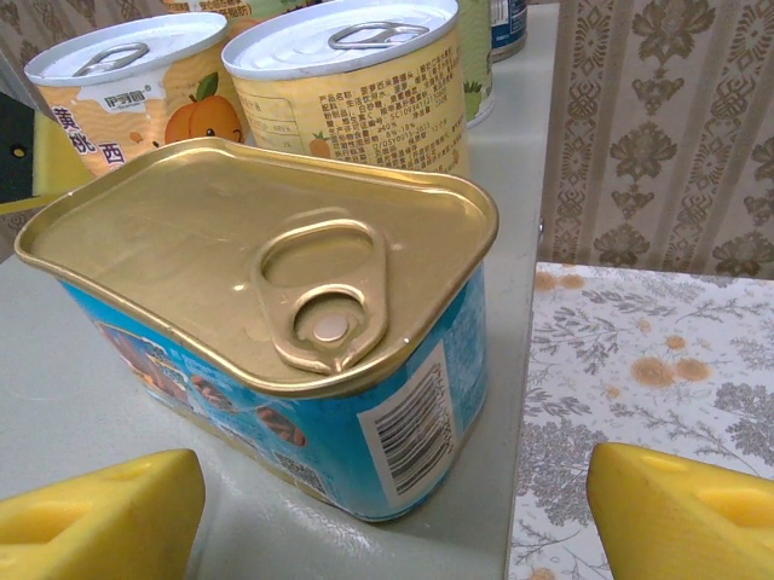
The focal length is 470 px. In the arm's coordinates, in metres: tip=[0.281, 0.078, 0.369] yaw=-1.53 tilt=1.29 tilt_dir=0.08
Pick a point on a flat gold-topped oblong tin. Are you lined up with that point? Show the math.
Flat gold-topped oblong tin: at (259, 278)
Where the gripper would land, going straight down: (396, 469)
Offset right in the image ≈ -0.016 m
Offset up in the image ≈ 0.012 m
Image right, in the arm's axes = (cos(yaw), sin(yaw)) = (cos(-1.53), sin(-1.53)) = (0.041, -0.999)
Image up, in the arm's axes = (-sin(yaw), cos(yaw)) = (0.999, 0.041)
Move = offset right × image right + offset up × image up = -0.016 × (0.041, -0.999) + 0.012 × (0.999, 0.041) = (0.011, 0.016) m
Goal = tip + move = (0.281, 0.078) + (0.011, 0.016) = (0.292, 0.094) m
Length of the move = √(0.011² + 0.016²) = 0.019 m
Lined up (within 0.02 m)? 0.019 < 0.02, so yes
